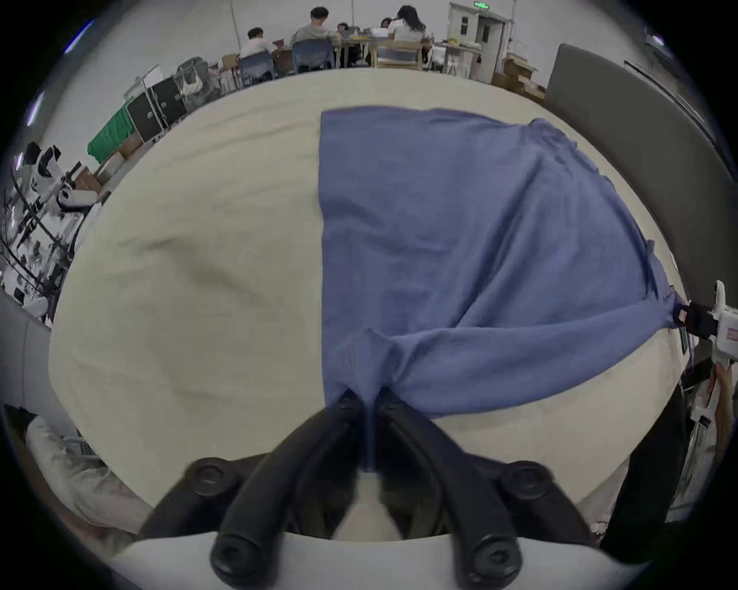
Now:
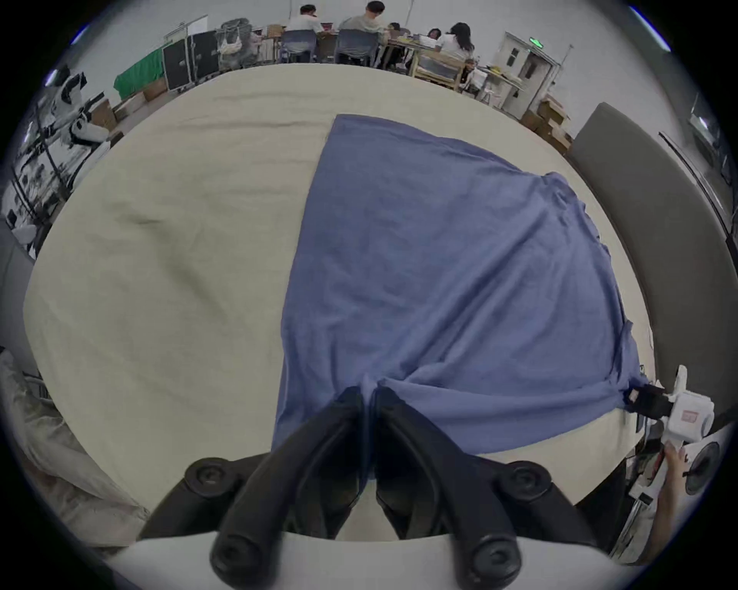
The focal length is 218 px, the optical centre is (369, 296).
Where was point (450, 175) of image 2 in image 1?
[444, 138]
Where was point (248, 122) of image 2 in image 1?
[238, 139]
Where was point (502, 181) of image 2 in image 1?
[493, 134]
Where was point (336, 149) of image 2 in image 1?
[332, 139]
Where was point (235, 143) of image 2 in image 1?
[231, 158]
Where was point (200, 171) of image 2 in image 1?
[205, 188]
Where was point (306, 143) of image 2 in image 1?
[301, 140]
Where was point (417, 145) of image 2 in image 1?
[404, 120]
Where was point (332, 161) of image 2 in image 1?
[331, 148]
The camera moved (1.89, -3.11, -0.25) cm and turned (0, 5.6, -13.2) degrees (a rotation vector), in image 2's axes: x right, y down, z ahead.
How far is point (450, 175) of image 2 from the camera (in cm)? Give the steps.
In image 1: (444, 138)
Lens distortion: too large to triangulate
Estimated depth ≈ 27.2 cm
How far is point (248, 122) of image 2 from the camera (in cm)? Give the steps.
In image 1: (238, 139)
Lens distortion: too large to triangulate
Estimated depth ≈ 26.8 cm
